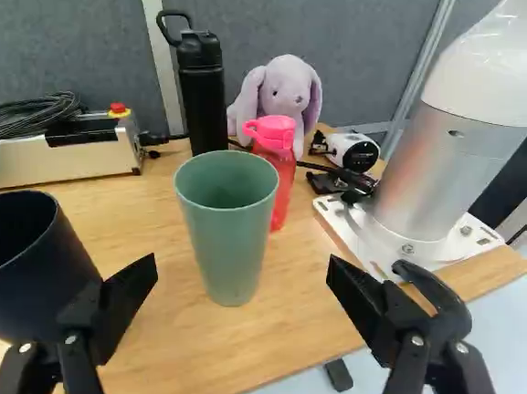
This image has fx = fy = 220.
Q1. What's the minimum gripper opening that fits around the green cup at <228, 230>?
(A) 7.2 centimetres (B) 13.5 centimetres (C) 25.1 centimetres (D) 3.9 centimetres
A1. A

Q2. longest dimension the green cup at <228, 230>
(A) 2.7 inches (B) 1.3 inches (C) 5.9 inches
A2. C

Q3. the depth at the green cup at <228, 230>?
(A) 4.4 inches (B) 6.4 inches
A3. B

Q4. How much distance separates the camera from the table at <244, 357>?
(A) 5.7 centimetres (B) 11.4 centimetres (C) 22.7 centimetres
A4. C

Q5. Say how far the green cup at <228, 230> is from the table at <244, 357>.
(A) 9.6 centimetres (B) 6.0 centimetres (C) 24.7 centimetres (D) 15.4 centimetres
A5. D

